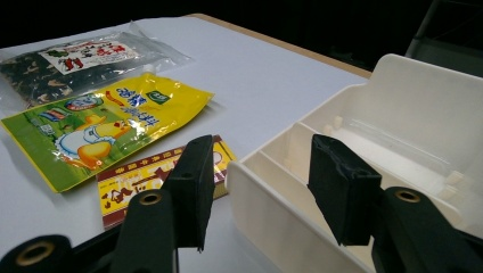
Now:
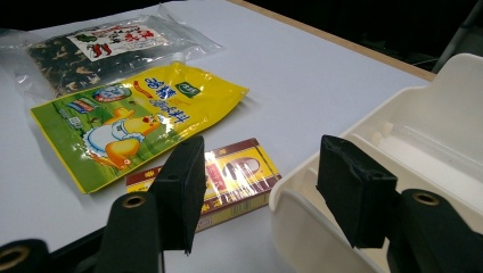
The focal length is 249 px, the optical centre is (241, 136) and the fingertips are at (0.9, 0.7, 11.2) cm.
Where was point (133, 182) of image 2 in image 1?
[105, 178]
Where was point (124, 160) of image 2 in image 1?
[96, 162]
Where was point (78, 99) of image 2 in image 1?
[49, 109]
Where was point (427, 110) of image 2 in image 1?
[369, 104]
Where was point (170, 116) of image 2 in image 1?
[140, 121]
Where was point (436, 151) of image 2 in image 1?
[380, 139]
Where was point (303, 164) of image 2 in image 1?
[257, 149]
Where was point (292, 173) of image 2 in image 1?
[246, 157]
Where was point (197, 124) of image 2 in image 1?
[167, 127]
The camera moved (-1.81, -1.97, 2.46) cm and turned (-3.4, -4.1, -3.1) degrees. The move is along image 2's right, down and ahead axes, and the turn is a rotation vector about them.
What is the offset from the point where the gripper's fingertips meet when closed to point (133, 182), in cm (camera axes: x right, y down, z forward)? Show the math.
Match in image 1: (105, 178)
Lens distortion: small
With the camera's turn undone = (105, 178) rotated by (3.4, 4.1, 3.1) degrees = (127, 155)
Parallax in y = 155 - 182 = -27 px
Pixels from centre = 155 - 136 = 19 px
Depth = (focal length * move down - pixels from centre * move ahead) / parallax = (249 * (-1.97) - 19 * 2.46) / (-27) = (-490.53 - 46.74) / (-27) = -537.27 / (-27) = 19.9 cm
Right of the camera = (x - centre x) * depth / focal length = (133 - 241) * 19.9 / 249 = -8.6 cm
Down from the camera = (y - centre y) * depth / focal length = (182 - 136) * 19.9 / 249 = 3.7 cm
Offset = (right, down, depth) - fingertips = (-8.6, 3.7, 19.9) - (0.9, 0.7, 11.2) = (-9.5, 3.0, 8.7) cm
Between the fingers? no
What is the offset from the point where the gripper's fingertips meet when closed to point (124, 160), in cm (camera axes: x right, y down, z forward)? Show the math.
Match in image 1: (96, 162)
Lens distortion: small
With the camera's turn undone = (96, 162) rotated by (3.4, 4.1, 3.1) degrees = (119, 139)
Parallax in y = 139 - 160 = -21 px
Pixels from centre = 139 - 136 = 3 px
Depth = (focal length * move down - pixels from centre * move ahead) / parallax = (249 * (-1.97) - 3 * 2.46) / (-21) = (-490.53 - 7.38) / (-21) = -497.91 / (-21) = 23.7 cm
Right of the camera = (x - centre x) * depth / focal length = (124 - 241) * 23.7 / 249 = -11.1 cm
Down from the camera = (y - centre y) * depth / focal length = (160 - 136) * 23.7 / 249 = 2.3 cm
Offset = (right, down, depth) - fingertips = (-11.1, 2.3, 23.7) - (0.9, 0.7, 11.2) = (-12.0, 1.6, 12.5) cm
Between the fingers? no
